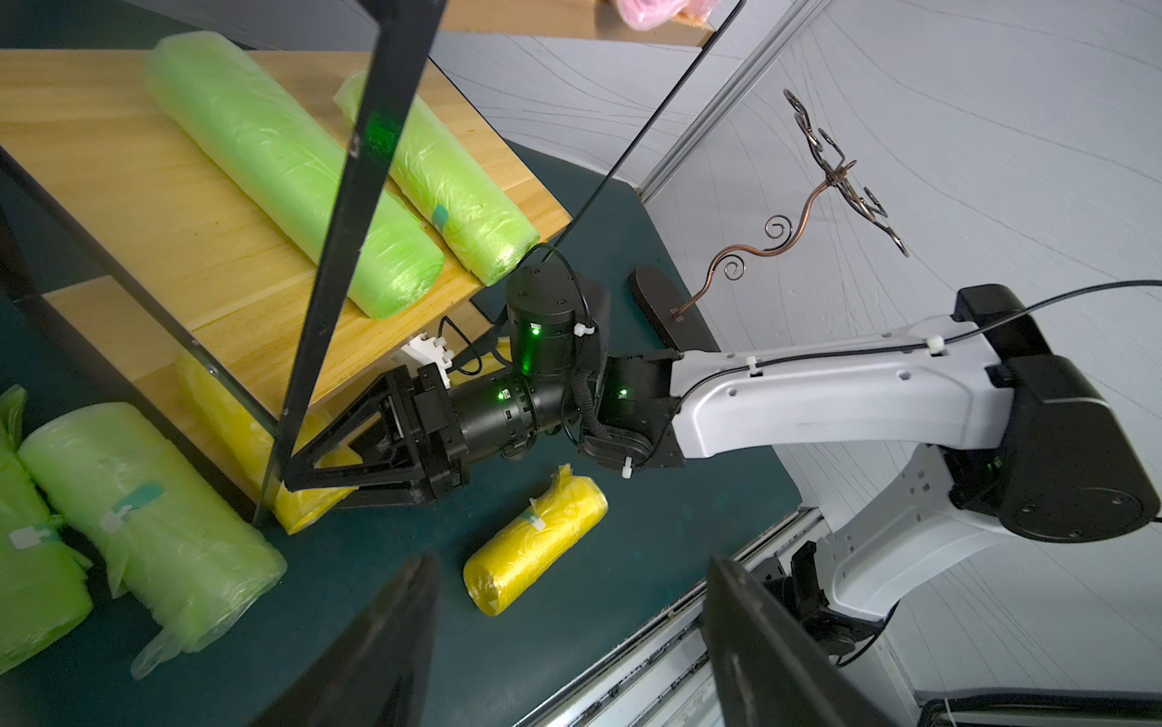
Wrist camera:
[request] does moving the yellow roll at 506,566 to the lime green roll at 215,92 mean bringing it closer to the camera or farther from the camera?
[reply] Closer
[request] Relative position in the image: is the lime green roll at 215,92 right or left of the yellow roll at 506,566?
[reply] Left
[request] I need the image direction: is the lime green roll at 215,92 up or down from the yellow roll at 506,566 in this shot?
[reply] Up
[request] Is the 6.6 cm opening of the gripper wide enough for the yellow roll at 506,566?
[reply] Yes
